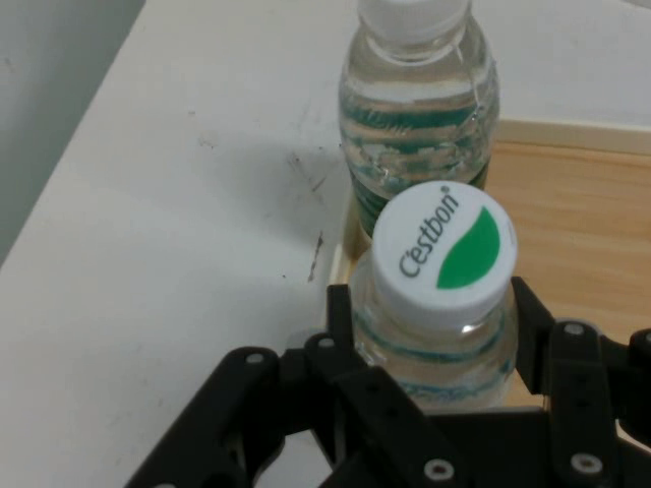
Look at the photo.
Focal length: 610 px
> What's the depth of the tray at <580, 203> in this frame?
The camera is 327 millimeters from the tray at <580, 203>.
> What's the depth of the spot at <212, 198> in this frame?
The camera is 363 millimeters from the spot at <212, 198>.
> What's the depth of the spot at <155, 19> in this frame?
The camera is 422 millimeters from the spot at <155, 19>.
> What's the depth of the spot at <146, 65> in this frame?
The camera is 408 millimeters from the spot at <146, 65>.
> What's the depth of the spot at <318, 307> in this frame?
The camera is 329 millimeters from the spot at <318, 307>.
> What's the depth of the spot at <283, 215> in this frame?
The camera is 353 millimeters from the spot at <283, 215>.
